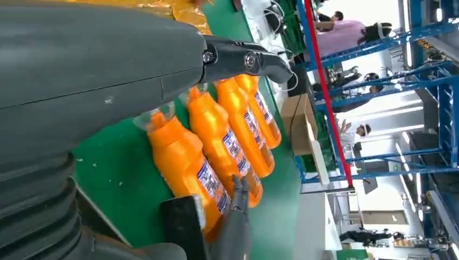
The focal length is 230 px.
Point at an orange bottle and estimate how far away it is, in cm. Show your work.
Pixel: (190, 177)
Edge pixels: (165, 181), (205, 158)
Span in pixels = √((205 - 165)² + (181 - 158)²) = 46 px
Real span ≈ 7.1 cm
Distance = focal length · real span / span in pixels = 230 · 7.1 / 46 = 35.5 cm
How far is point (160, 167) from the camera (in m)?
0.351
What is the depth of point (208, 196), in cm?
37.5
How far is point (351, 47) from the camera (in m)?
2.164
